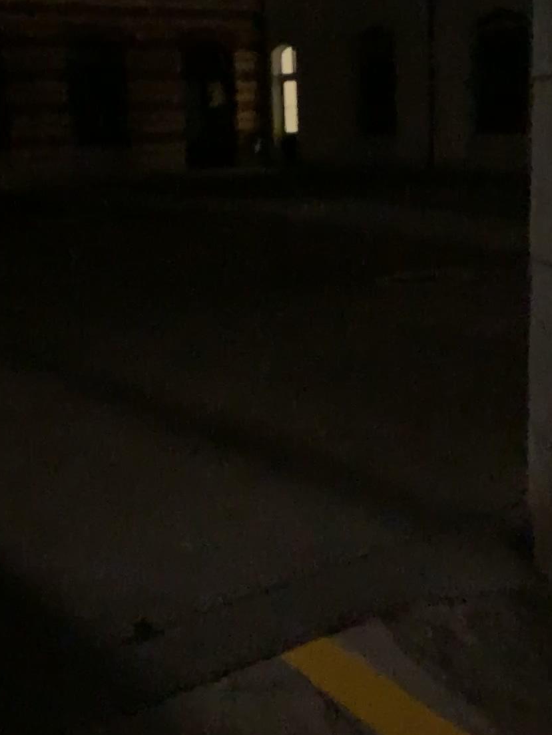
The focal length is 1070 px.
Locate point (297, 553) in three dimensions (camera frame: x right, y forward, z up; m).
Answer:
(0.07, 3.47, -0.60)

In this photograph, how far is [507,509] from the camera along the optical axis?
12.5ft

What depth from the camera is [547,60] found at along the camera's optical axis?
112 inches

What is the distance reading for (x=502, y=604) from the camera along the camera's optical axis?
10.0 feet

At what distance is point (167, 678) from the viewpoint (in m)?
2.74

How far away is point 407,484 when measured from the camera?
13.3 feet

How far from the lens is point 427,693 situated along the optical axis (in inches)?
104

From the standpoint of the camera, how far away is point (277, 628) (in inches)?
117

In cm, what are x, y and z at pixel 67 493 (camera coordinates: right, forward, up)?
(-81, 419, -49)

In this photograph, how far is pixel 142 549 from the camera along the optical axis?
11.8 feet

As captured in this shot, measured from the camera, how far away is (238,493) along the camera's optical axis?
4.07 metres

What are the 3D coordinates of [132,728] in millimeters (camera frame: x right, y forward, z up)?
(-333, 2534, -841)
